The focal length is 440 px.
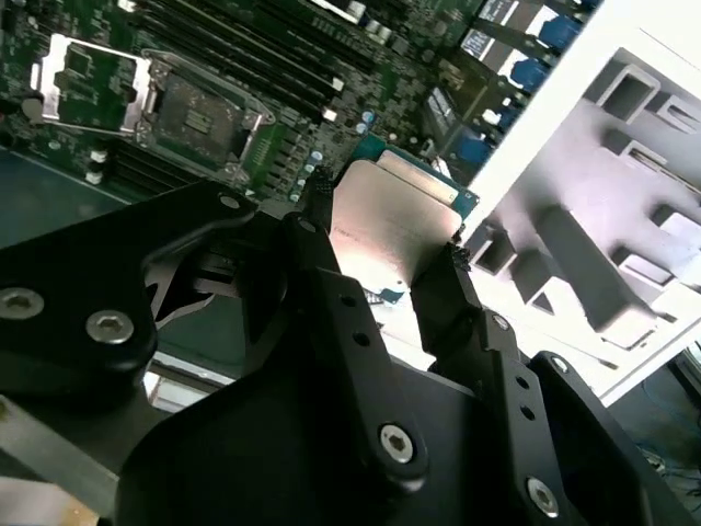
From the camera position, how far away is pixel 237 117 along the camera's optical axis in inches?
12.93

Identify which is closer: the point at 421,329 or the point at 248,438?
the point at 248,438

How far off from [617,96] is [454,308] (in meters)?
0.27

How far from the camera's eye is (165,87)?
0.32m

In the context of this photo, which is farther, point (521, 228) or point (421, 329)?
point (521, 228)

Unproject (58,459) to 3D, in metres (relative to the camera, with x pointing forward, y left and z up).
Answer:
(0.058, 0.039, -0.027)

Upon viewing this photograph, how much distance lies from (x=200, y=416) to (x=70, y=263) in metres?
0.03

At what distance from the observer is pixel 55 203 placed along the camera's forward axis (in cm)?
33.3

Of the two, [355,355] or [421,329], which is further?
[421,329]

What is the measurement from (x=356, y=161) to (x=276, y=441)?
0.09 meters

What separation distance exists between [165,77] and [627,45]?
0.33 metres

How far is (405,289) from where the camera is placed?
158 millimetres

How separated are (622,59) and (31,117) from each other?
438 mm

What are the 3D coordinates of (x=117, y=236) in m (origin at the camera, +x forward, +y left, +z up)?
(0.081, 0.043, 0.005)

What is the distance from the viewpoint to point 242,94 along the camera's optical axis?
0.32 metres

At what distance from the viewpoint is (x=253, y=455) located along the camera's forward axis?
59 millimetres

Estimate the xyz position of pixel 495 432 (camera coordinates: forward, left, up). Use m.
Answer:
(0.079, -0.027, -0.031)

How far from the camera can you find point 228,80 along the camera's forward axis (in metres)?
0.32

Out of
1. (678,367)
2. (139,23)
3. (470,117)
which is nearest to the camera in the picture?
(470,117)

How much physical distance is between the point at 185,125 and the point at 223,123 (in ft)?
0.10

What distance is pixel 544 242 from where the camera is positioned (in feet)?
1.22

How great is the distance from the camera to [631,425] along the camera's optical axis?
1.77 metres

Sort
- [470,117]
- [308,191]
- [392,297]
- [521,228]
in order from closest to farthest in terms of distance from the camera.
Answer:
[308,191]
[392,297]
[470,117]
[521,228]
